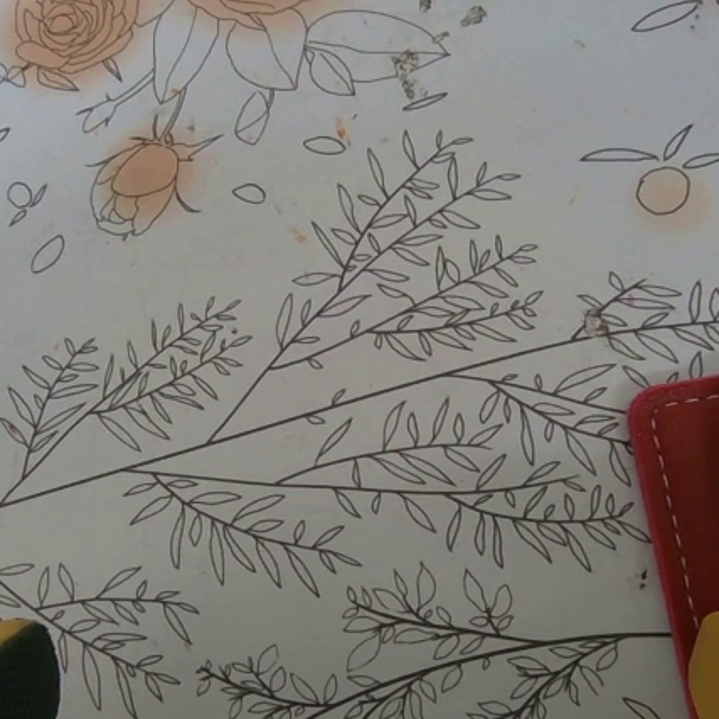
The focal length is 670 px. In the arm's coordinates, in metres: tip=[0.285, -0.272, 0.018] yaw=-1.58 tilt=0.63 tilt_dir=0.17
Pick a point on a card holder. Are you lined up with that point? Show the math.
Card holder: at (669, 507)
Spot straight below the gripper: (381, 636)
Error right in the picture ≈ 0.045 m
Error up in the picture ≈ 0.019 m
Picture right, in the arm's axes = (cos(yaw), sin(yaw)) = (cos(-1.58), sin(-1.58)) = (-0.009, -1.000)
Picture up, in the arm's axes = (-sin(yaw), cos(yaw)) = (1.000, -0.009)
Move = error right × picture right + error up × picture up = 0.045 × (-0.009, -1.000) + 0.019 × (1.000, -0.009) = (0.019, -0.045) m
Goal = tip + move = (0.285, -0.272) + (0.019, -0.045) = (0.304, -0.317) m
Length of the move = √(0.019² + (-0.045)²) = 0.049 m
Lined up (within 0.02 m)? 0.049 ≥ 0.02, so no
